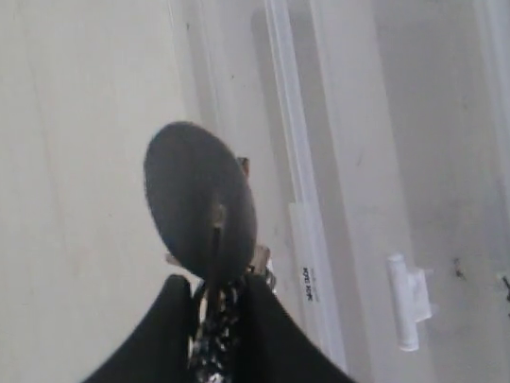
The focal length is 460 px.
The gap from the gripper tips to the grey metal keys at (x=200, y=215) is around 29 millimetres.
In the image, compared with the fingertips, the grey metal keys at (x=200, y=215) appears higher.
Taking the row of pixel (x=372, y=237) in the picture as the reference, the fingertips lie below it.
